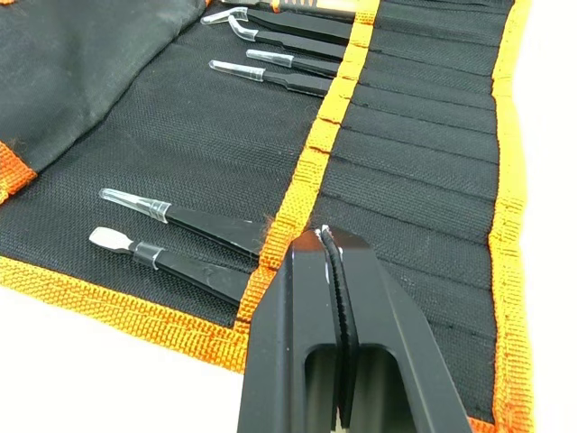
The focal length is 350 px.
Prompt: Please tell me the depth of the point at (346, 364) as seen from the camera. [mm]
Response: It's 61 mm away.

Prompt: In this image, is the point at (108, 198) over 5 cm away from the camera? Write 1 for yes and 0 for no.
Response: 1

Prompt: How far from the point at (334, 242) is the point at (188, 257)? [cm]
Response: I get 3.9 cm.

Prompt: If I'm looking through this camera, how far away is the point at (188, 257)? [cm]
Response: It's about 9.6 cm away.

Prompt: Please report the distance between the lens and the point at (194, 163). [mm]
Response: Close to 113 mm.

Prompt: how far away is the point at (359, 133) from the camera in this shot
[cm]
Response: 12.0 cm from the camera.

